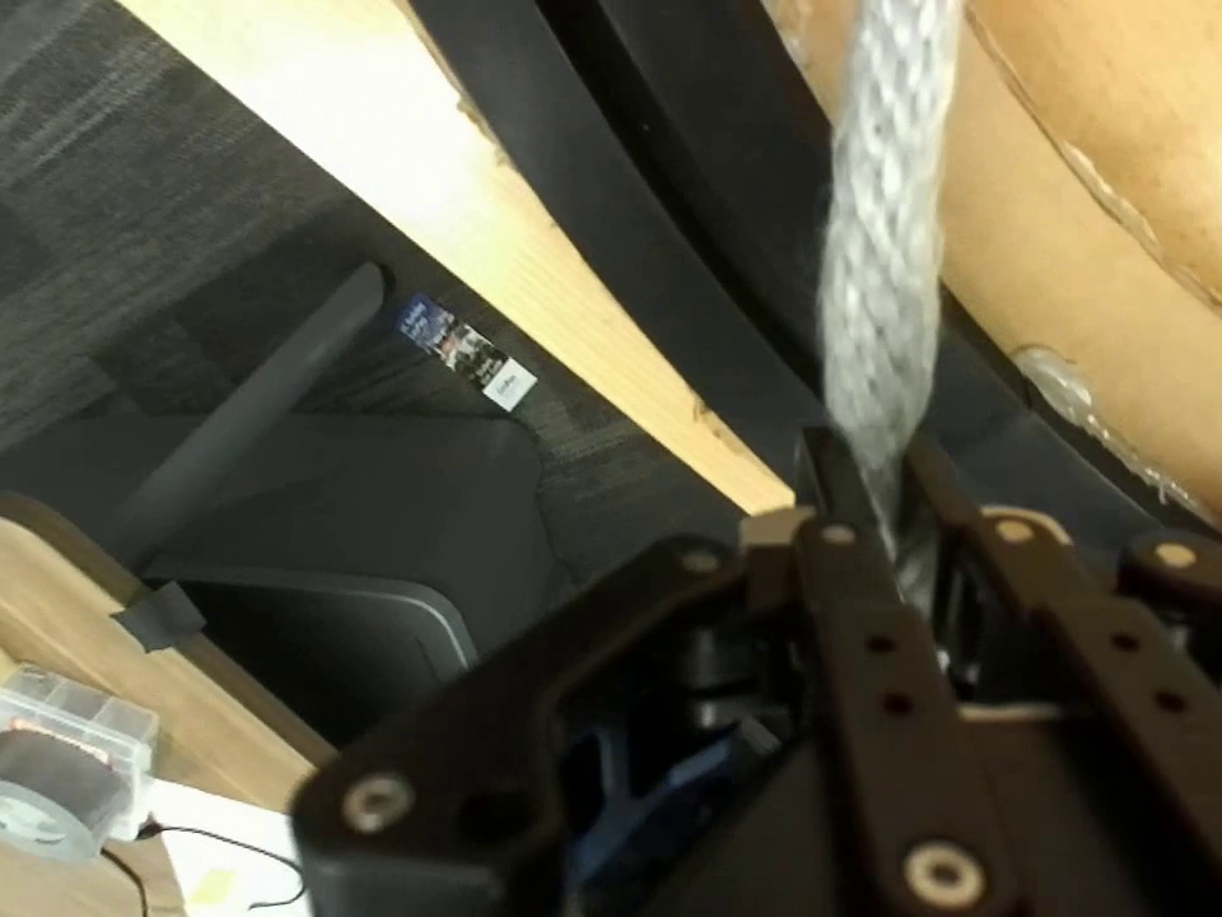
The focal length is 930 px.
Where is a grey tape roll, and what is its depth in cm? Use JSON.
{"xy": [51, 762], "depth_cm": 73.2}
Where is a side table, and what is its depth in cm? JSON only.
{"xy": [43, 597], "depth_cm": 70.1}
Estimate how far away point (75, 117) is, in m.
1.18
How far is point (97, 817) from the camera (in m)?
0.73
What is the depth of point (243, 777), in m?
0.77
